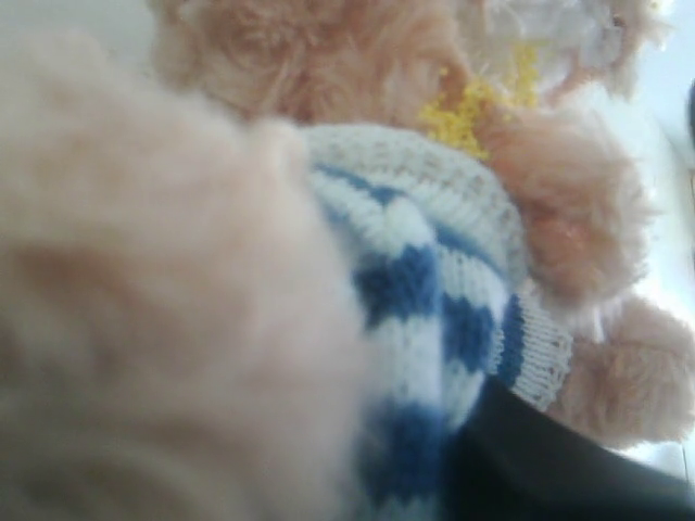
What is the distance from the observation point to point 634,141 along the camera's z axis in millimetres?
891
